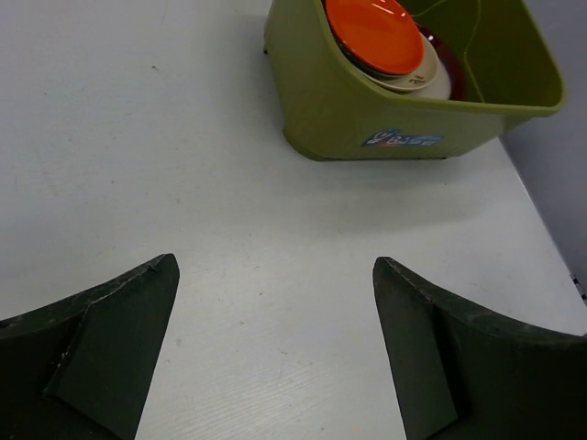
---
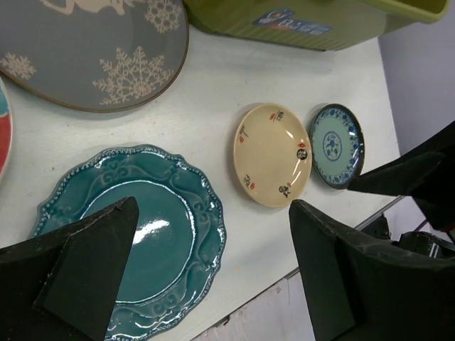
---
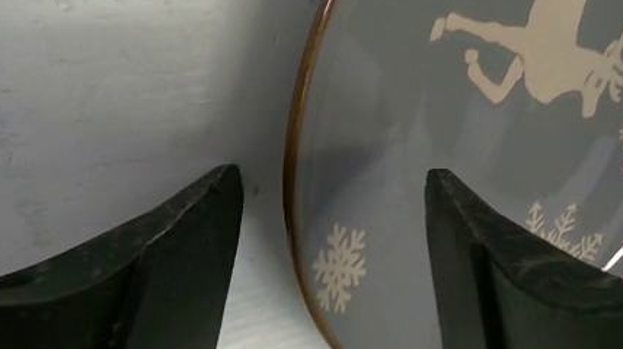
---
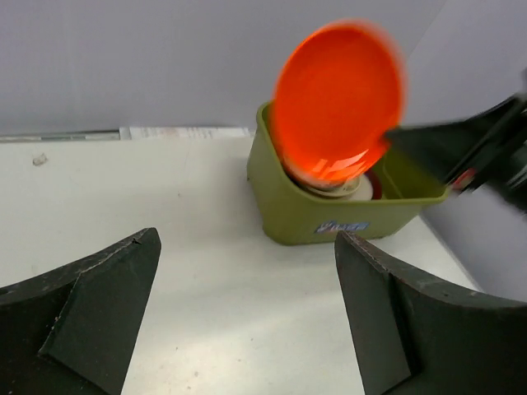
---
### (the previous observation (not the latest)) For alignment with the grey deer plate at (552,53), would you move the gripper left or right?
Right.

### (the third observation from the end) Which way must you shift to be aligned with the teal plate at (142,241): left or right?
Left.

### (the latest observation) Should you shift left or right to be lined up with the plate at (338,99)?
Right.

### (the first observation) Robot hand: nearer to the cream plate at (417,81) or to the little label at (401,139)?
The little label.

